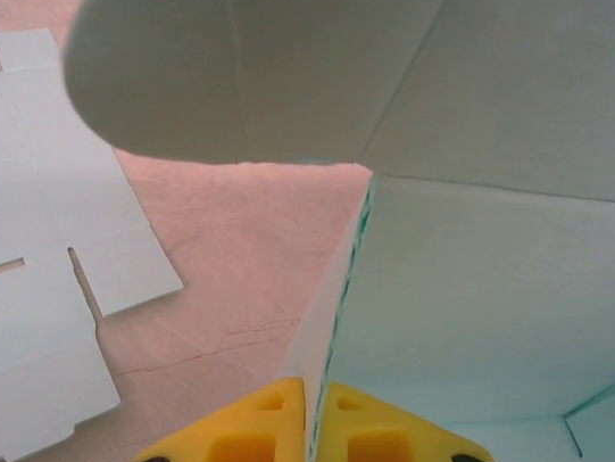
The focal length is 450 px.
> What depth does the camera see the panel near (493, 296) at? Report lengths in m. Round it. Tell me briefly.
Around 0.10 m.
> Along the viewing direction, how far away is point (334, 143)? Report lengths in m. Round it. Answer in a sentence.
I'd estimate 0.06 m.
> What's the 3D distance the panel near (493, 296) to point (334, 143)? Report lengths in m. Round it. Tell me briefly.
0.06 m or so.
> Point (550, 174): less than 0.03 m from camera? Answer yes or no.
No.
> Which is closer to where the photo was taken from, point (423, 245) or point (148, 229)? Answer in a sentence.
Point (423, 245) is closest.
